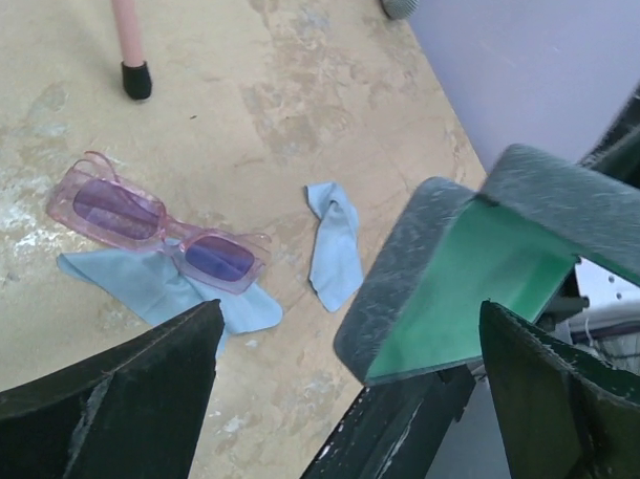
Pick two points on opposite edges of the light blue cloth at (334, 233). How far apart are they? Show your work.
Real size ~ 12.5 cm
Opposite edges: (333, 182), (337, 308)
Size in pixels = sqrt((337 - 333)**2 + (308 - 182)**2) = 126 px
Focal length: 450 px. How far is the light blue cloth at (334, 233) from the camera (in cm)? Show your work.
Distance = focal length * real size / size in pixels = 450 * 12.5 / 126 = 44.6 cm
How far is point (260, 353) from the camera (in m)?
0.361
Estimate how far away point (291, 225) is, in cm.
41.9
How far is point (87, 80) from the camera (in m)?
0.319
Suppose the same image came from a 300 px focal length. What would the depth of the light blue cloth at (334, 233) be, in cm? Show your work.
Distance = focal length * real size / size in pixels = 300 * 12.5 / 126 = 29.8 cm
